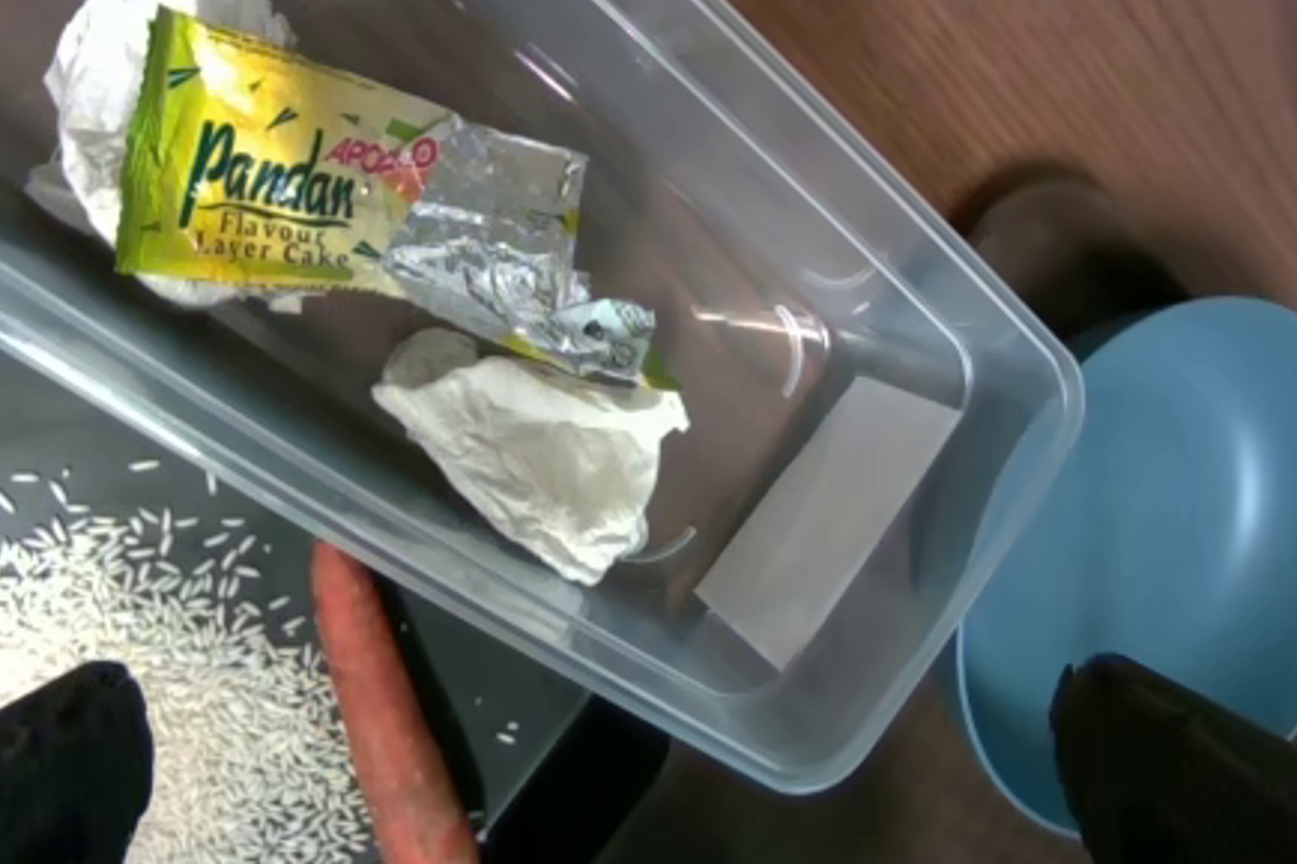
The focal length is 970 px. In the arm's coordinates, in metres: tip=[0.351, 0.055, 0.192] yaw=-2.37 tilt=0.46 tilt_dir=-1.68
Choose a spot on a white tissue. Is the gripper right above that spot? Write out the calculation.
White tissue: pixel (539, 437)
Where the gripper would land: (344, 376)
Error right in the picture: about 0.046 m
Error up in the picture: about -0.013 m
Picture right, in the arm's axes = (cos(yaw), sin(yaw)) = (cos(-2.37), sin(-2.37)) = (-0.717, -0.697)
Picture up, in the arm's axes = (-sin(yaw), cos(yaw)) = (0.697, -0.717)
Move = error right * picture right + error up * picture up = 0.046 * (-0.717, -0.697) + (-0.013) * (0.697, -0.717) = (-0.042, -0.023) m
Target = tip + move = (0.351, 0.055) + (-0.042, -0.023) = (0.309, 0.032) m
Distance to move = sqrt((-0.042)^2 + (-0.023)^2) = 0.048 m
Lined up (within 0.02 m)? 0.048 >= 0.02, so no
